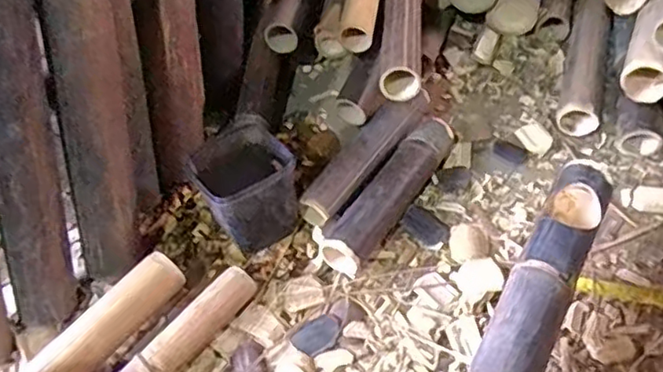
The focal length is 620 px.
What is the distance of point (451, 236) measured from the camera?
2.631 ft

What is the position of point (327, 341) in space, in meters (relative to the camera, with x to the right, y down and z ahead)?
(-0.005, 0.180, 0.721)

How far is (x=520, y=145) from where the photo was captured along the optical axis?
885 millimetres

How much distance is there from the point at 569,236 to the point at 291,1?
1.843ft

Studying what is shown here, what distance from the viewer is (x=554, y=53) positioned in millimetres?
987

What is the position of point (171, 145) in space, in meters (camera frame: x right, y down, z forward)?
(-0.222, -0.056, 0.863)

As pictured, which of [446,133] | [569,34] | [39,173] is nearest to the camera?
[39,173]

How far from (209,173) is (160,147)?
0.120m

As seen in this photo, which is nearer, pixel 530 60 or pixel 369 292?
pixel 369 292

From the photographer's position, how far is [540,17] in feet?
3.199

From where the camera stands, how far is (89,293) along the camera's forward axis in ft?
2.577

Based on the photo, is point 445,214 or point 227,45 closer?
point 445,214

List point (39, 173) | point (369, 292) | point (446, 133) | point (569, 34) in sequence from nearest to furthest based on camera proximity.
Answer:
point (39, 173) < point (369, 292) < point (446, 133) < point (569, 34)

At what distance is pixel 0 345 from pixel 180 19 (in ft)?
1.478

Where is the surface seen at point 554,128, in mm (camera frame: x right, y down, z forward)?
(316, -82, 879)

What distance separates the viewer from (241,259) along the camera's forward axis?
804 mm

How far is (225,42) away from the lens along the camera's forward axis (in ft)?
3.012

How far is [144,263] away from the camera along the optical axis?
73.3cm

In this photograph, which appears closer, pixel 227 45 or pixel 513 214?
pixel 513 214

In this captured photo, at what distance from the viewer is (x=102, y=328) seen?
691 mm

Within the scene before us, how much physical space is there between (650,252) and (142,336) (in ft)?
2.064

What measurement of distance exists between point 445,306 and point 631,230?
0.266 meters

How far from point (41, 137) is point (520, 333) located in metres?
0.535
